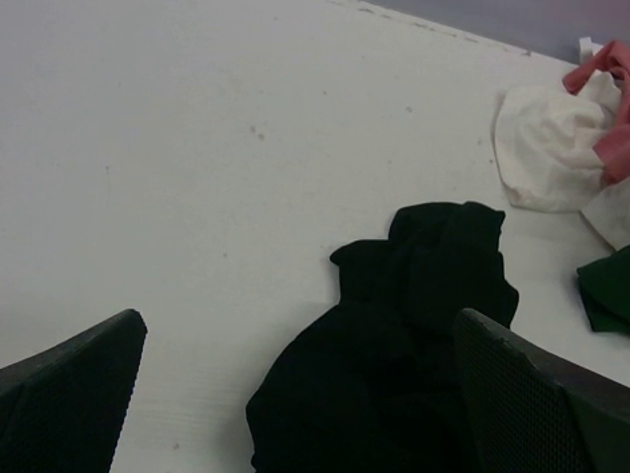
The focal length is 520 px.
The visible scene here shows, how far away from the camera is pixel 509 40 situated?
0.724m

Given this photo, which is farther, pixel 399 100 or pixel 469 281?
pixel 399 100

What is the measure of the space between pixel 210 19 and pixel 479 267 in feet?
1.251

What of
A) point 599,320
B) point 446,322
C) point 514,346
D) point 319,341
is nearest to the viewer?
point 514,346

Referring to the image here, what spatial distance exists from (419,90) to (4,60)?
422mm

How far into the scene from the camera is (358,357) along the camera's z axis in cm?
36.1

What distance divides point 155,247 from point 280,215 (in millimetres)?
114

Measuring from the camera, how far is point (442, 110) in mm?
604

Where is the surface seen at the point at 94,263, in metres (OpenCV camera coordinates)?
(-0.172, 0.022, 0.404)

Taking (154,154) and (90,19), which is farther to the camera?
(90,19)

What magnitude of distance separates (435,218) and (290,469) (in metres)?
0.273

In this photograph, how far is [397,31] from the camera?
64.8 centimetres

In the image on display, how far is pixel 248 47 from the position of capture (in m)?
0.561

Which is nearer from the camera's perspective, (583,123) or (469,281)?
(469,281)

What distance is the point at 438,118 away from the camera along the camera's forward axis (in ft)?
1.955

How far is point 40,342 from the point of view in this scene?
0.367m

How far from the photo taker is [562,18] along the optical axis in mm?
709

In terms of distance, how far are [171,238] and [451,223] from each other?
244mm

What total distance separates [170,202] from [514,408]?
1.283 ft

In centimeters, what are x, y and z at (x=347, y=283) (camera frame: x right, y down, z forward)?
(2.8, 4.1, 44.5)

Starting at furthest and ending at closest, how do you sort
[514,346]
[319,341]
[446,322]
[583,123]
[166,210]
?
[583,123]
[166,210]
[446,322]
[319,341]
[514,346]

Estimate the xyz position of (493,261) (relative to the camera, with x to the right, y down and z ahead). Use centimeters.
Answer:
(15.8, 2.2, 46.0)

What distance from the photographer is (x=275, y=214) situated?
0.474 meters
